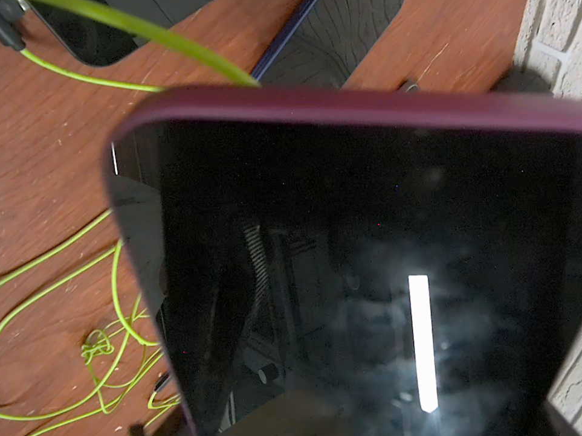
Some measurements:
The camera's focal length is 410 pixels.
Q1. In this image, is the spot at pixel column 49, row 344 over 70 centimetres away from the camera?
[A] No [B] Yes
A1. [A] No

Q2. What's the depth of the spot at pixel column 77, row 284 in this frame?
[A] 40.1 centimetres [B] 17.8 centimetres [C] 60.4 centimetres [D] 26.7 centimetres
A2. [D] 26.7 centimetres

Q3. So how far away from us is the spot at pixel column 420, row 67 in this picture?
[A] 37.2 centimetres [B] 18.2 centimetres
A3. [A] 37.2 centimetres

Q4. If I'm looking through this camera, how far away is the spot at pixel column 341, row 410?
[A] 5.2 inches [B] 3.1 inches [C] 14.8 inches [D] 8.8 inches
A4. [B] 3.1 inches

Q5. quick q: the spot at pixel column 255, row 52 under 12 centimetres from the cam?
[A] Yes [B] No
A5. [B] No

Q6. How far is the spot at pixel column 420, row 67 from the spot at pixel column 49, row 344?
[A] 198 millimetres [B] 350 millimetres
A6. [B] 350 millimetres

